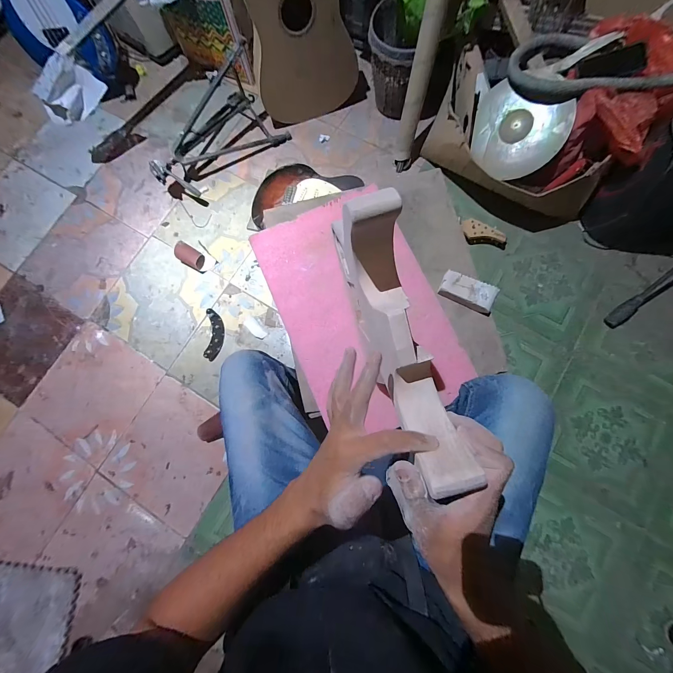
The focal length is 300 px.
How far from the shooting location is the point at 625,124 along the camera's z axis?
2.608ft

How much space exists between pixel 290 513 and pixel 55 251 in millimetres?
1470

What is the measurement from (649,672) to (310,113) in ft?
6.956

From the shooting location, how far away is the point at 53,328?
113.3cm

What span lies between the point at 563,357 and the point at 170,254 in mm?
1488

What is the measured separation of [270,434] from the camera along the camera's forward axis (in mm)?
500

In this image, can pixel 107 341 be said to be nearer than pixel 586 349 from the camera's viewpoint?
No

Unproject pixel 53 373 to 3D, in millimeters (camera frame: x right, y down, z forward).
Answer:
(-1051, 136, 1096)

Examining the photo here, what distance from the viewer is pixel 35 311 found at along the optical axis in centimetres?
114.4

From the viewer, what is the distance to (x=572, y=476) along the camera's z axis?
3.069 ft

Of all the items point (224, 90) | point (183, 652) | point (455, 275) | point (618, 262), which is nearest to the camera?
point (183, 652)

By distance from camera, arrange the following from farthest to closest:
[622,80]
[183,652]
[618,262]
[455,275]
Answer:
1. [618,262]
2. [622,80]
3. [455,275]
4. [183,652]

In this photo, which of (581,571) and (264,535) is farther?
(581,571)

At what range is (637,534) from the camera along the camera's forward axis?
0.898m

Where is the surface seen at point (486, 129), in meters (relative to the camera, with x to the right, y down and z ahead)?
(0.479, -0.663, 0.946)

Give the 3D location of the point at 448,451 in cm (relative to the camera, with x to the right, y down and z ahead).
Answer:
(9.7, 10.1, 25.7)

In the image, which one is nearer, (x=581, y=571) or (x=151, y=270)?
(x=581, y=571)

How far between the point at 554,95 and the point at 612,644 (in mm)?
1572

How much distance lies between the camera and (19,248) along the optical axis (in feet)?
3.884

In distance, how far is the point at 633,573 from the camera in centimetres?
88.5

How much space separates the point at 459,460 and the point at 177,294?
1174 mm

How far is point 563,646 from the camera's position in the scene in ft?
2.819

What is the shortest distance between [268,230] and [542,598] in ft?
4.334
